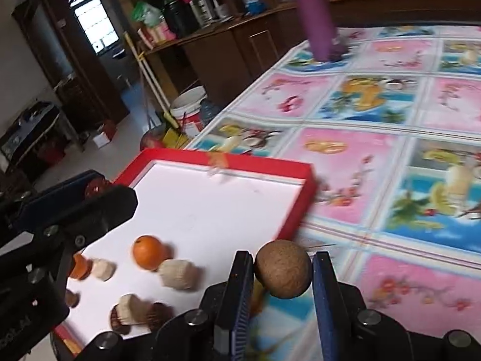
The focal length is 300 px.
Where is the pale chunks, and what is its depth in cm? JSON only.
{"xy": [178, 275], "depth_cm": 23.0}
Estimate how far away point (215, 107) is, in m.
1.662
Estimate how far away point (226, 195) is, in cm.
31.9
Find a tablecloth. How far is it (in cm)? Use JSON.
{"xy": [457, 287], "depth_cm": 17.4}
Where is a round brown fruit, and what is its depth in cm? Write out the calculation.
Position in the image: (283, 268)
Edge pixels: (283, 239), (283, 299)
Apparent size = 299 - 239 = 60 px
True size: about 2.4 cm
Depth = focal length * true size / apparent size = 300 * 2.4 / 60 = 12.0 cm
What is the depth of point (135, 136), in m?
2.693
